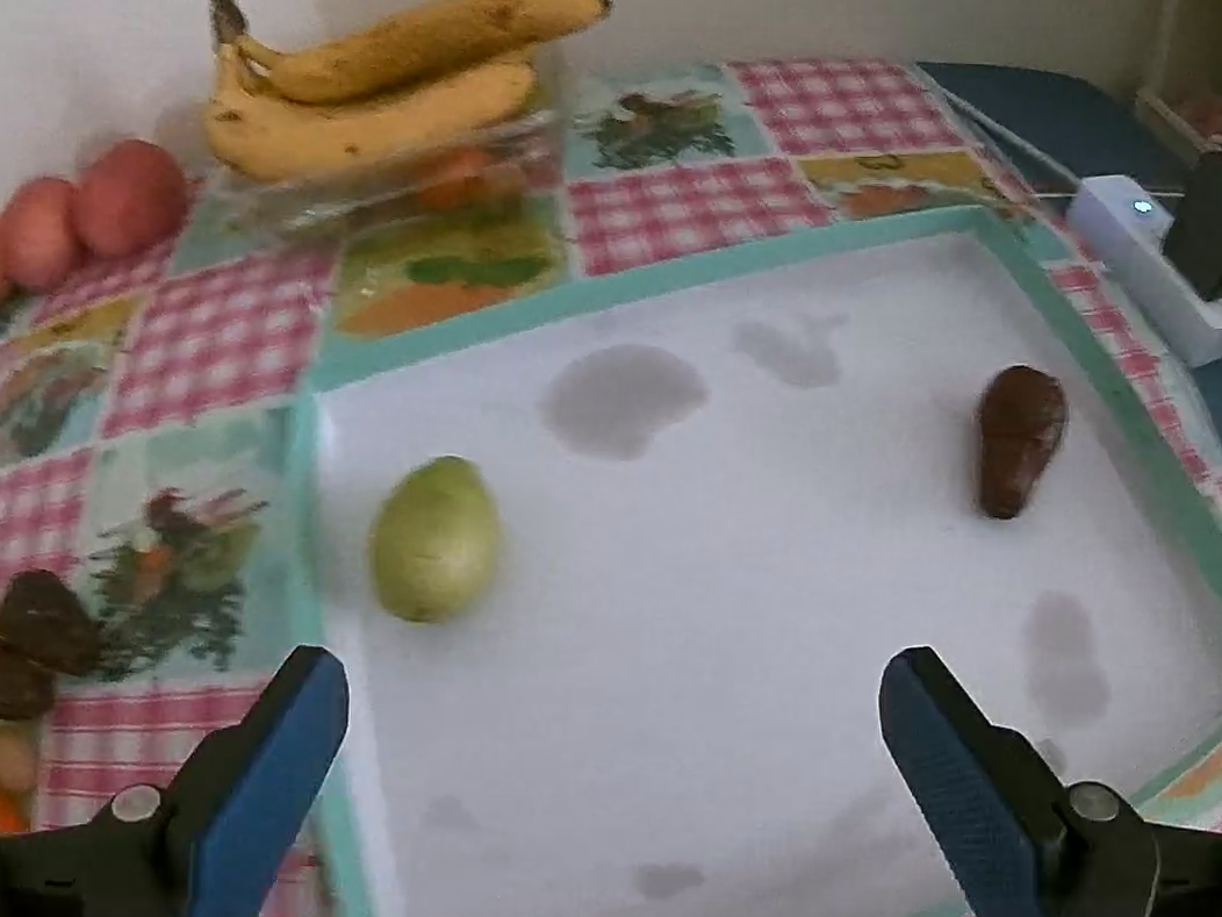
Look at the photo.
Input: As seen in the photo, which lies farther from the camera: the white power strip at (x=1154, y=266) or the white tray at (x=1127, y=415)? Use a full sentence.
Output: From the camera's viewpoint, the farther of the white power strip at (x=1154, y=266) and the white tray at (x=1127, y=415) is the white power strip.
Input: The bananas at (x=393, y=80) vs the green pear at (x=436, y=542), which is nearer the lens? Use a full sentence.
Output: In the comparison between the bananas at (x=393, y=80) and the green pear at (x=436, y=542), the closer to the camera is the green pear.
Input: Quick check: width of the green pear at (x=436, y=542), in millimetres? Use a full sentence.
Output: The physical width of the green pear at (x=436, y=542) comes out to 40 mm.
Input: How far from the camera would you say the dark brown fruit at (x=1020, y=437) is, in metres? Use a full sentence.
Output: The dark brown fruit at (x=1020, y=437) has a depth from the camera of 0.21 m.
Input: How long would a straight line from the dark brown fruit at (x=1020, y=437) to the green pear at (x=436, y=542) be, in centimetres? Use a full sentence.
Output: Measured in 3D, the distance from the dark brown fruit at (x=1020, y=437) to the green pear at (x=436, y=542) is 19 cm.
